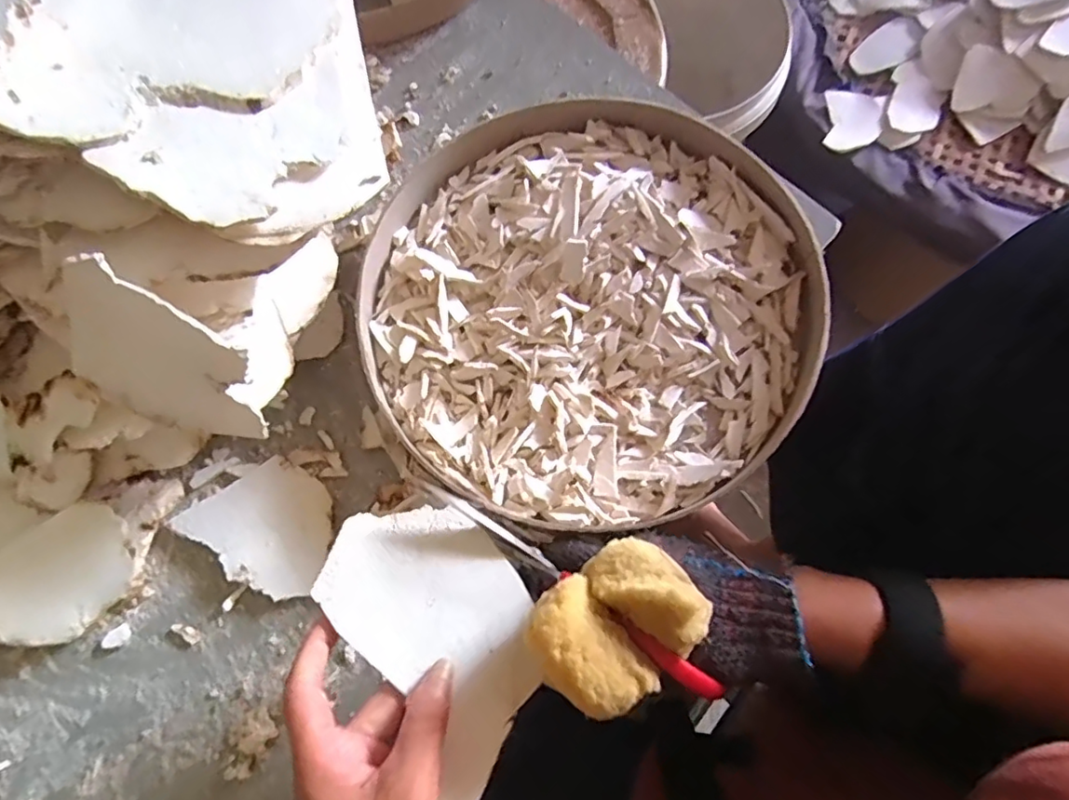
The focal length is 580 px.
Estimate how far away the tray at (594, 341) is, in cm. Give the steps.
Opposite edges: (357, 314), (831, 314)
Physical size ≈ 33.4 cm
Apparent size = 831 − 357 = 474 px
Distance from the camera = focal length × physical size ÷ apparent size = 580 × 33.4 ÷ 474 = 40.9 cm
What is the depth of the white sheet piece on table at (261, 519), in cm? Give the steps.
Opposite edges: (201, 500), (308, 596)
Physical size ≈ 9.7 cm
Apparent size = √((308 − 201)² + (596 − 500)²) = 144 px
Distance from the camera = focal length × physical size ÷ apparent size = 580 × 9.7 ÷ 144 = 39.1 cm
